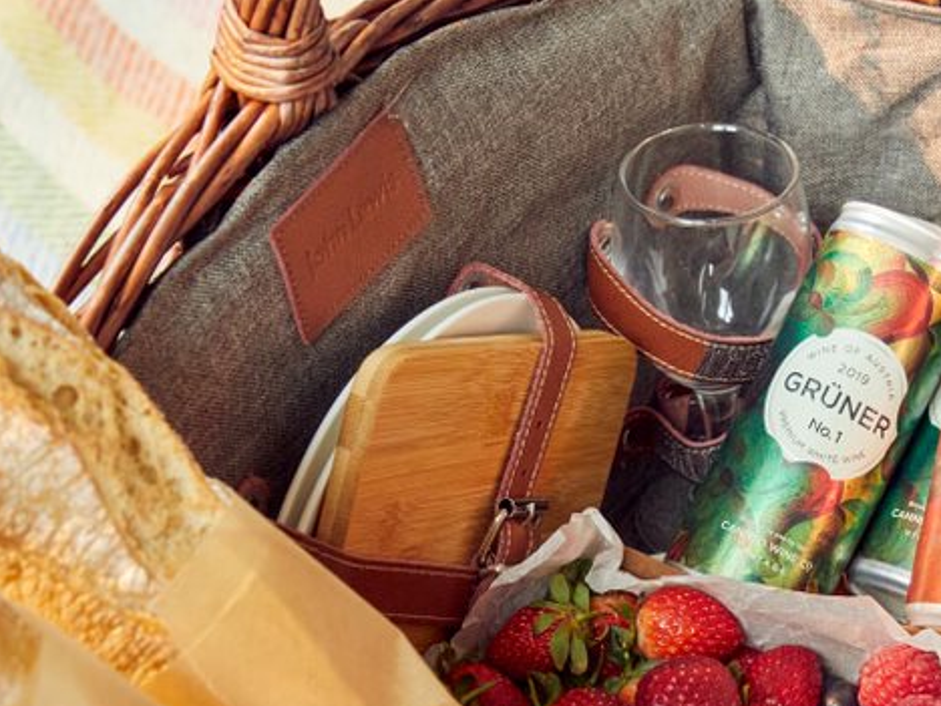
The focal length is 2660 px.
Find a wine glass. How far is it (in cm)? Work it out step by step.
Location: (712, 244)
Edges: (712, 123), (712, 437)
Size in pixels = 437 − 123 = 314 px
Real size ≈ 10.4 cm
Distance from the camera = focal length × real size ÷ size in pixels = 2660 × 10.4 ÷ 314 = 88.1 cm
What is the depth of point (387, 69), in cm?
80.0
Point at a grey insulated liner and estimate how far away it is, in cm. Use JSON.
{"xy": [712, 59], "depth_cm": 89.9}
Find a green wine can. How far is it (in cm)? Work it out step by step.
Location: (833, 405)
Edges: (740, 578), (929, 224)
Size in pixels = √((929 − 740)² + (578 − 224)²) = 401 px
Real size ≈ 12.7 cm
Distance from the camera = focal length × real size ÷ size in pixels = 2660 × 12.7 ÷ 401 = 84.2 cm
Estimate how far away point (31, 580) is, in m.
0.648
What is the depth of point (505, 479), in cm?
81.7
